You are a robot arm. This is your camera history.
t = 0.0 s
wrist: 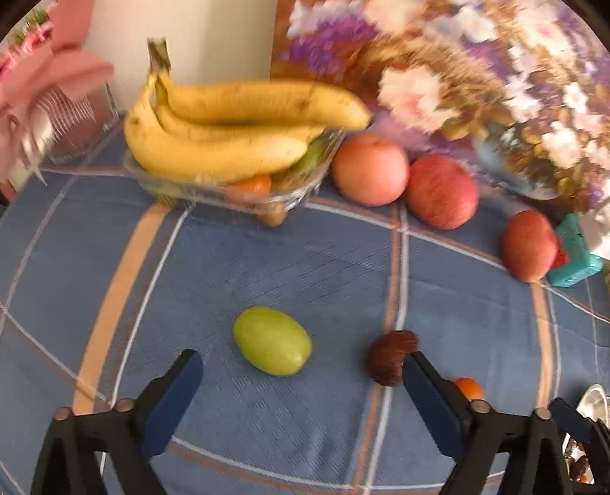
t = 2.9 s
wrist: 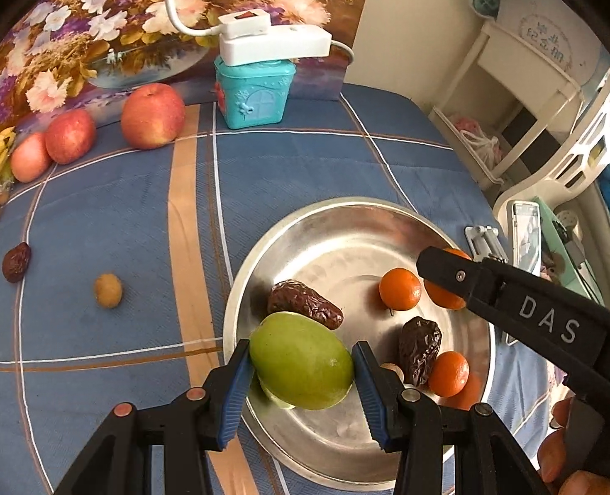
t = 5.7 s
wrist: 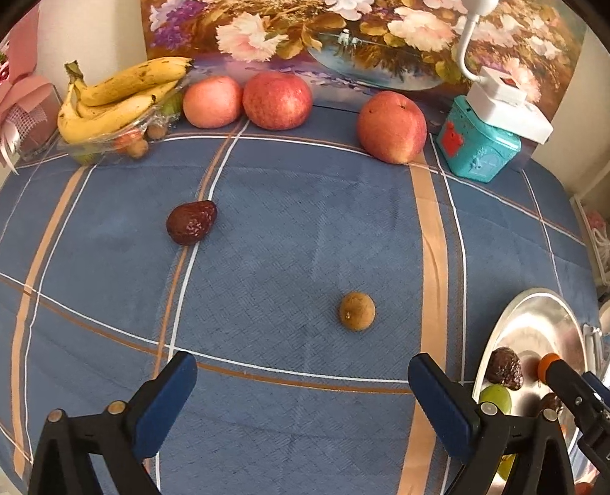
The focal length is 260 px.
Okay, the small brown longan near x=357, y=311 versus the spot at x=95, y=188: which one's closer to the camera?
small brown longan near x=357, y=311

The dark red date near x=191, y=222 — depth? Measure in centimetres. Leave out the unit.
18.7

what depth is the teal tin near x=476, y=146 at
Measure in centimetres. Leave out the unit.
21.9

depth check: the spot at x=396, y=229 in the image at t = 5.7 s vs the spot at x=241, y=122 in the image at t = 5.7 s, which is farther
spot at x=241, y=122 in the image at t = 5.7 s

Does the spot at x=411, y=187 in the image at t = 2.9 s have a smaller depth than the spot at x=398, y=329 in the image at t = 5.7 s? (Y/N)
N

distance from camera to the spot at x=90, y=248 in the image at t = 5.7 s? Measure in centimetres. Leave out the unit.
19.3

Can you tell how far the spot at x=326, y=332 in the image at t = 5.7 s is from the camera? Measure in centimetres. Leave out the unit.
17.7

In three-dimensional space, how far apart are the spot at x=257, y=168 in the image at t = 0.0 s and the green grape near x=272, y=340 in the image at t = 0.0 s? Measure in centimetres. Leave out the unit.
12.1

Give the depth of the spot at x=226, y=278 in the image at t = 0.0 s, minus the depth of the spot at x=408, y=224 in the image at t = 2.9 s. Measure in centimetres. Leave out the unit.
-3.5

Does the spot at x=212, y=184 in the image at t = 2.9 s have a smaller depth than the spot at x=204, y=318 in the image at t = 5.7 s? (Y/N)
N

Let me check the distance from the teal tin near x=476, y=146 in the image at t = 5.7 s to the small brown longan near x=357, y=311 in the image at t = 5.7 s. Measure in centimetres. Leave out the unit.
22.7

